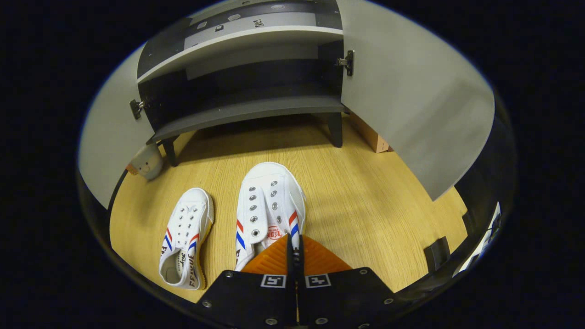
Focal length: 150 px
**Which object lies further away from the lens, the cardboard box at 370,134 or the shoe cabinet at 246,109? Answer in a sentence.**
It's the cardboard box.

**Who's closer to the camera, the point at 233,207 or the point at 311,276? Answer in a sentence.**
The closer one is the point at 311,276.

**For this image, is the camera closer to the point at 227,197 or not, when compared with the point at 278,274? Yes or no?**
no

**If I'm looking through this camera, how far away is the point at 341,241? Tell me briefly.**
Roughly 19.4 cm.

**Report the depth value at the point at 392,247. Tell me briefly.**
Estimated at 16.8 cm.

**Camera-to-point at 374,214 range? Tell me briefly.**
About 22.4 cm from the camera.

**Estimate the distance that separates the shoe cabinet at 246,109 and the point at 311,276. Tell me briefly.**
Approximately 32.0 cm.

